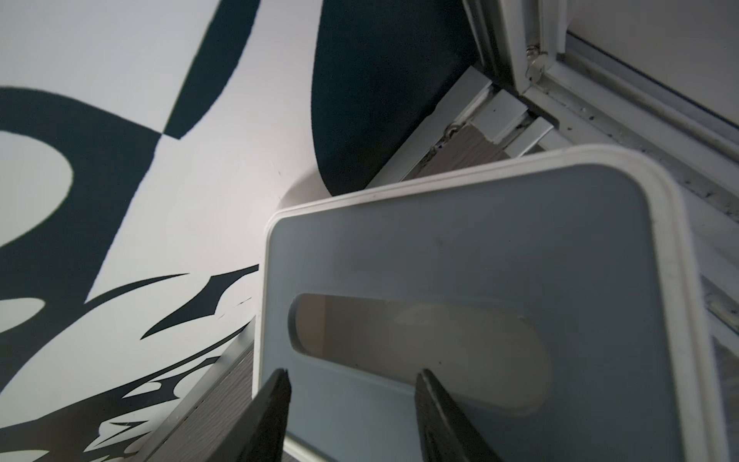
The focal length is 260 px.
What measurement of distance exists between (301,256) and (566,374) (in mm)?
126

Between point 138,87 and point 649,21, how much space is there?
0.826 feet

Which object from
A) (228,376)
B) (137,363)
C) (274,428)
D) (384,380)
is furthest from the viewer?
(228,376)

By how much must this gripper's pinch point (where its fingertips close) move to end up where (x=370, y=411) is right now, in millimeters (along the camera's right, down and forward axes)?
(6, 23, 20)

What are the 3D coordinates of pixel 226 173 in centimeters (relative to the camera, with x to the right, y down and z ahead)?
(-7.4, -3.2, 14.9)

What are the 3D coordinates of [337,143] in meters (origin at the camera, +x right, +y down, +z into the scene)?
(-0.012, -0.056, 0.172)

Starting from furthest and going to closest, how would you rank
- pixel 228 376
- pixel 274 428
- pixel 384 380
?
1. pixel 228 376
2. pixel 384 380
3. pixel 274 428

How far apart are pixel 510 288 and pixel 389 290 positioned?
0.157 ft

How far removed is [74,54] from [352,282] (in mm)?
132

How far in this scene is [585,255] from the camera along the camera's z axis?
0.252ft

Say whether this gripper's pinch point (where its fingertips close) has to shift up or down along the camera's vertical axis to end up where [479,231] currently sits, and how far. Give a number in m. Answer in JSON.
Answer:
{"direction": "up", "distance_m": 0.051}

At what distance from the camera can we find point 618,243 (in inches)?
2.85

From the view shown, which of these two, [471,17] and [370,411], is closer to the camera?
[370,411]

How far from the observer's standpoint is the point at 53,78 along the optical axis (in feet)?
0.299

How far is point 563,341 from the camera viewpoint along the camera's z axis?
3.08 inches

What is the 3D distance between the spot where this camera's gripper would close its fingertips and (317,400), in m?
0.051

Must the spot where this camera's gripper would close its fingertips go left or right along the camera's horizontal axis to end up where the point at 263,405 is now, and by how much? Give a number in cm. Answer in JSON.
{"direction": "left", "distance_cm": 2.7}

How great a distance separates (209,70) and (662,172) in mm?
158

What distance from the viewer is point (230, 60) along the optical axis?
11.1cm

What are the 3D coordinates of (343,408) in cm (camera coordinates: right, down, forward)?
(-0.6, 7.8, 12.3)

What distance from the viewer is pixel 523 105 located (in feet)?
0.548

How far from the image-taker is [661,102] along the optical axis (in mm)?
149

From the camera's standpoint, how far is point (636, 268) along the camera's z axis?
0.070 meters

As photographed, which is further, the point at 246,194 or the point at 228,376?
the point at 228,376

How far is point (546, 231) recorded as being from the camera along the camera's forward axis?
83 mm

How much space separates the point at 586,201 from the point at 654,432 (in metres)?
0.057

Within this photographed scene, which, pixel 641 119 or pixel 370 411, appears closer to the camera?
pixel 370 411
